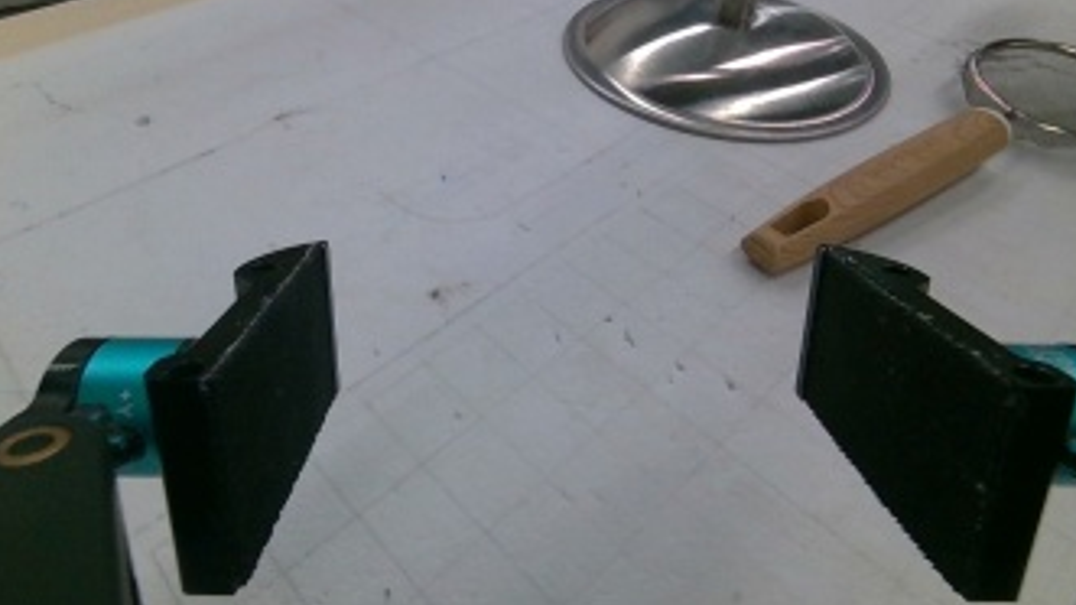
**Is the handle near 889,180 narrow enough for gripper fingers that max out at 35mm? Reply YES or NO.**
YES.

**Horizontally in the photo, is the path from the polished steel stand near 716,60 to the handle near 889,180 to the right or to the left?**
Right.

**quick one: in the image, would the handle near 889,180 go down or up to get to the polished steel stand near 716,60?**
Up.

